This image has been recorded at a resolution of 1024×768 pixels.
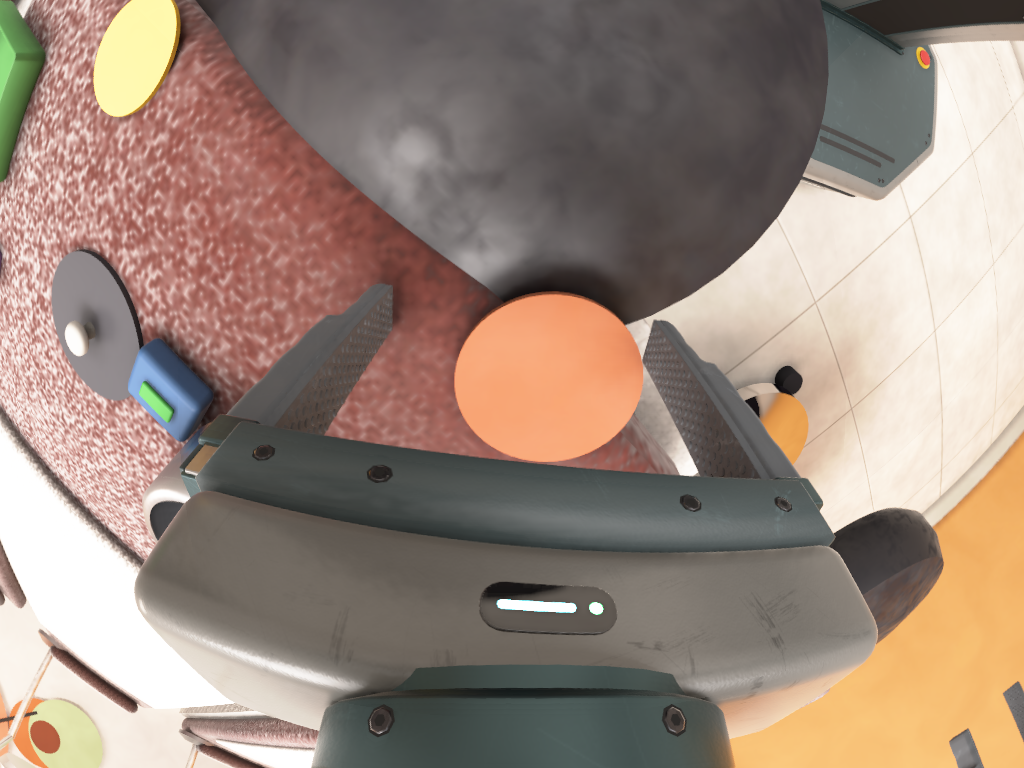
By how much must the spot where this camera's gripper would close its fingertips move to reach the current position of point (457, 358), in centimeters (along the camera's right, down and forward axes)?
(-3.3, 1.7, 1.4)

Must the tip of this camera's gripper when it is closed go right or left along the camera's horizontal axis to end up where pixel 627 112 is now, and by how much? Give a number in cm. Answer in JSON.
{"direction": "right", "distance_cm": 4.7}

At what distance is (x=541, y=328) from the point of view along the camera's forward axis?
0.21m

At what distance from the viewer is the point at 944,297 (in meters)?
0.87

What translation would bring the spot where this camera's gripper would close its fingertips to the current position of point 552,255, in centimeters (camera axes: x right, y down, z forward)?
(1.6, -3.5, 0.3)

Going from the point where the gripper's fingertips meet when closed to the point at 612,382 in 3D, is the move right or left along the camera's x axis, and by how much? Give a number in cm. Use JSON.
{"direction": "right", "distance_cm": 4.8}

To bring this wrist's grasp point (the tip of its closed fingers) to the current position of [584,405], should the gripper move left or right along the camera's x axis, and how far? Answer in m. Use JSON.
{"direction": "right", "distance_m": 0.034}

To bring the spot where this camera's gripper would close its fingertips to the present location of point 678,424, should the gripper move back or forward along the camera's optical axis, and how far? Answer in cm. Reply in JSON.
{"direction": "back", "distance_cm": 4.5}

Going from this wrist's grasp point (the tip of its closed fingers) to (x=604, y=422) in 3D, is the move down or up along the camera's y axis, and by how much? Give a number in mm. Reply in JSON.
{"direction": "down", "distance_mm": 51}

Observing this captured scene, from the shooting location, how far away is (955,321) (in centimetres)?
90.5

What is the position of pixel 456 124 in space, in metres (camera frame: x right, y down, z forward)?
(-0.025, -0.115, 0.163)

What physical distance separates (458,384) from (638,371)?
95 millimetres

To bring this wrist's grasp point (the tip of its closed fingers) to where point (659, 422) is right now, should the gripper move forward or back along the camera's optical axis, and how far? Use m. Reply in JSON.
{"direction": "forward", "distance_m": 0.164}

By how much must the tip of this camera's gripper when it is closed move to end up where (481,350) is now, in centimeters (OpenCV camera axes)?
(-2.0, 1.3, 0.5)

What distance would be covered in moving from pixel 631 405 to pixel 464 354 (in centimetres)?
9.4

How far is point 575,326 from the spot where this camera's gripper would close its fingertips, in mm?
26

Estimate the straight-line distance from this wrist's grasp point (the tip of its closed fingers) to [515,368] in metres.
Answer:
0.03

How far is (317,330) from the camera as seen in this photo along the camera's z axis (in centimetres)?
14.3

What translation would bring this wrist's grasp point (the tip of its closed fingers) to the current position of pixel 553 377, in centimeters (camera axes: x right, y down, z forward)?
(1.6, 2.7, 1.3)

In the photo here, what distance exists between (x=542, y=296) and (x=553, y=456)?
9.6 cm
